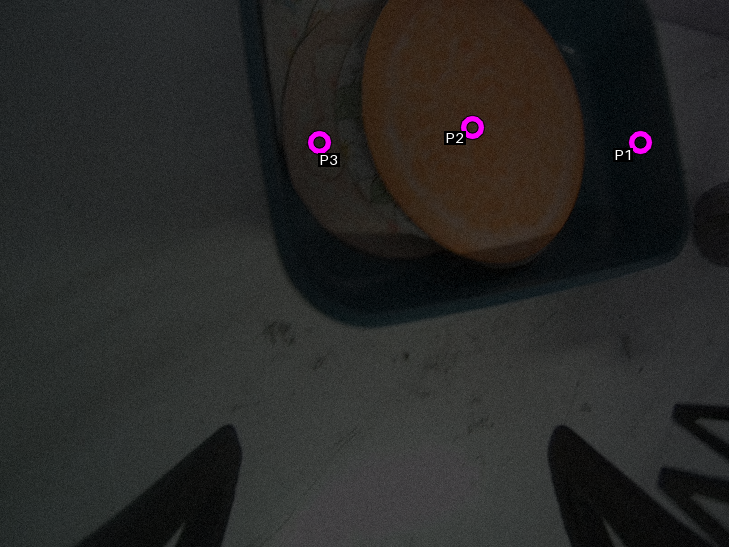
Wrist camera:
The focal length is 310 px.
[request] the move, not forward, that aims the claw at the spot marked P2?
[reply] Right by 5.6 cm and up by 7.2 cm
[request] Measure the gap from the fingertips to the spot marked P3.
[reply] 19.5 cm
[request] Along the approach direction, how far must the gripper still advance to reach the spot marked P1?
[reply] 26.1 cm
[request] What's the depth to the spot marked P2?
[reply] 23.9 cm
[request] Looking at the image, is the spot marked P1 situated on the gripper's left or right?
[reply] Right
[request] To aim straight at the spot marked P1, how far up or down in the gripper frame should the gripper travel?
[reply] Up by 5.6 cm
